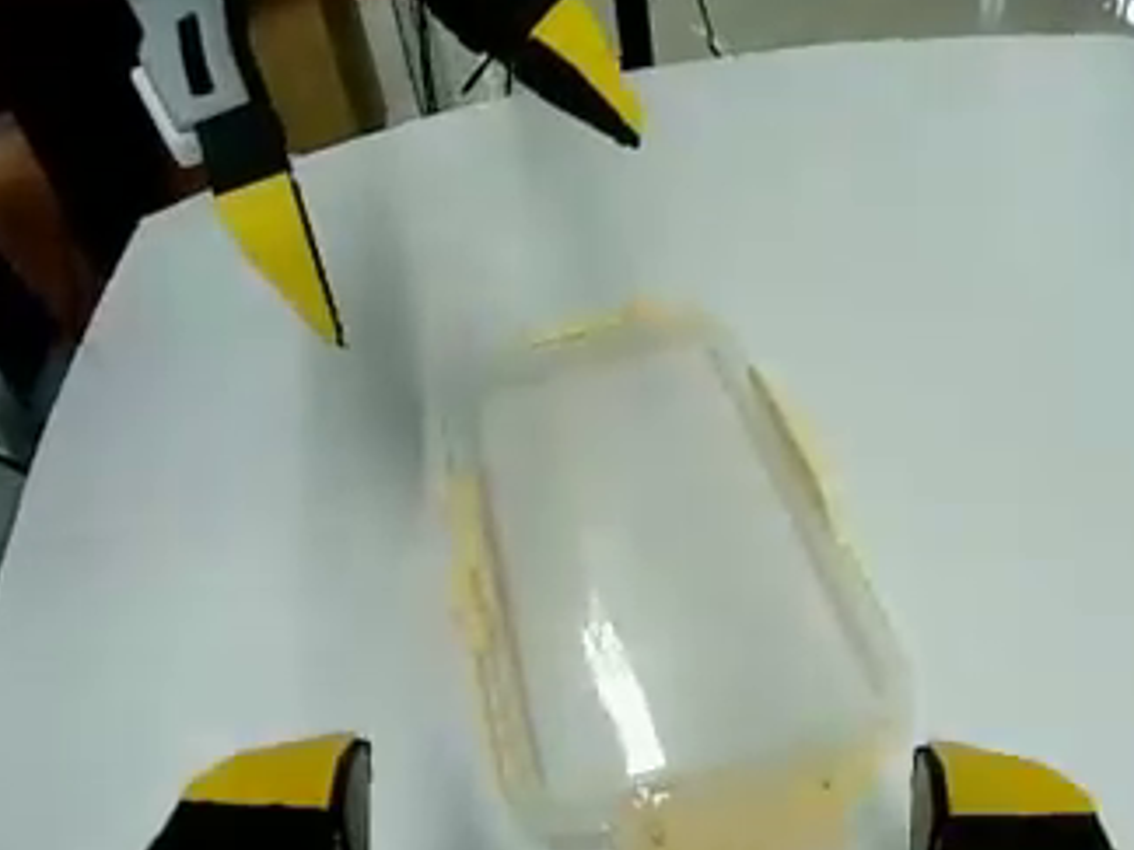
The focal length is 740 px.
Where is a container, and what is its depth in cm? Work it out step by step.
Pixel: (659, 596)
Edges: (470, 652), (849, 552)
Apparent span = sqrt((849 - 470)^2 + (652 - 552)^2) = 392 px
Real span: about 11.4 cm
Distance = focal length * real span / apparent span = 740 * 11.4 / 392 = 21.5 cm
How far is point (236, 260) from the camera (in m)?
0.372
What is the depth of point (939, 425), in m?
0.239
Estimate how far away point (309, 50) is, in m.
1.408
